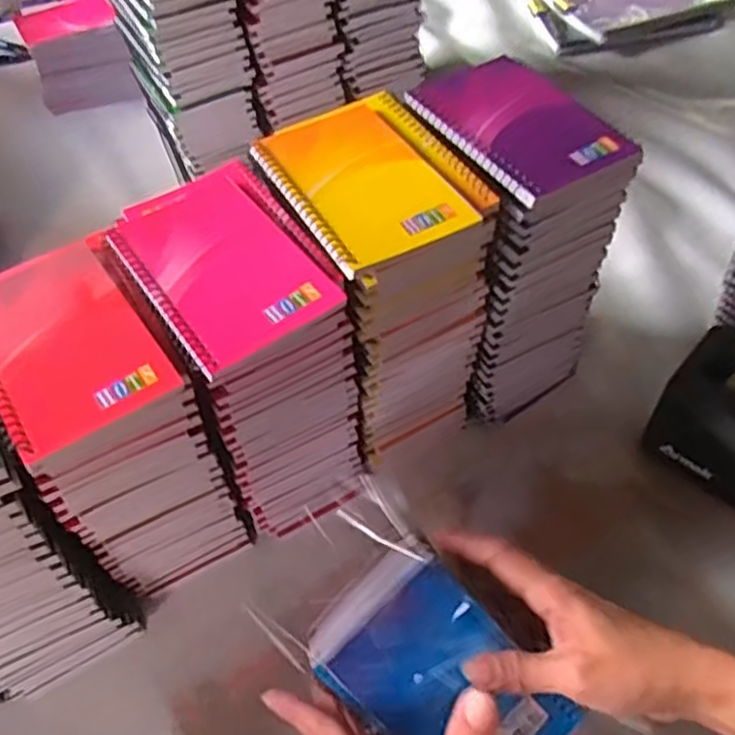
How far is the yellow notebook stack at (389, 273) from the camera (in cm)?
49.6
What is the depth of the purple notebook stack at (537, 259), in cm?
51.3
